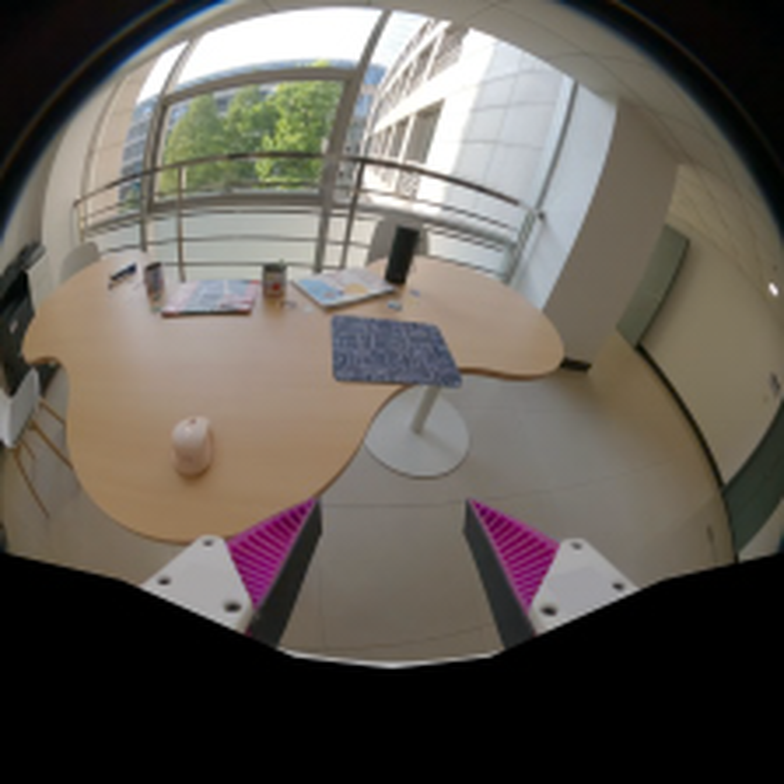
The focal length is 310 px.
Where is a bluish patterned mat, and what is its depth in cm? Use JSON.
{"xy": [393, 351], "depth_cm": 73.9}
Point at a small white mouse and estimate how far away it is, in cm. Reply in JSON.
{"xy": [190, 442], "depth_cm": 39.6}
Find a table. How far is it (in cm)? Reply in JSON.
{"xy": [211, 379], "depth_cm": 54.7}
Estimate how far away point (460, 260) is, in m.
2.33
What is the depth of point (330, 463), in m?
0.49
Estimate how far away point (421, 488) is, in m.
1.36
